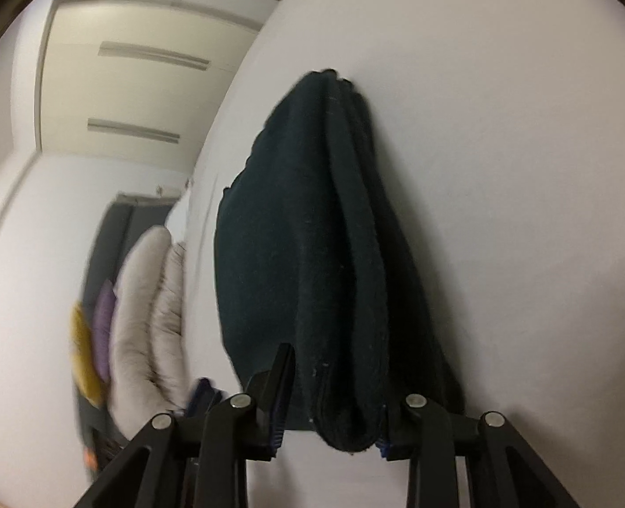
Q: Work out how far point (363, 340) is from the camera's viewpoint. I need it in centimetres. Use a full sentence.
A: The z-distance from the camera to point (363, 340) is 9.2 cm.
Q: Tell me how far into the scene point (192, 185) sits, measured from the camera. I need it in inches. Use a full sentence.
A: Point (192, 185) lies at roughly 60.4 in from the camera.
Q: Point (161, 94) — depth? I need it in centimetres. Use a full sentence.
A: Measured from the camera, point (161, 94) is 188.3 cm away.
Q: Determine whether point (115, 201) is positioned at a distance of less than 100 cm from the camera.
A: no
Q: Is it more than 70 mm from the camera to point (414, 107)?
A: yes
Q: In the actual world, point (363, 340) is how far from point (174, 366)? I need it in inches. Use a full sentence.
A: Taking depth into account, point (363, 340) and point (174, 366) are 37.7 in apart.
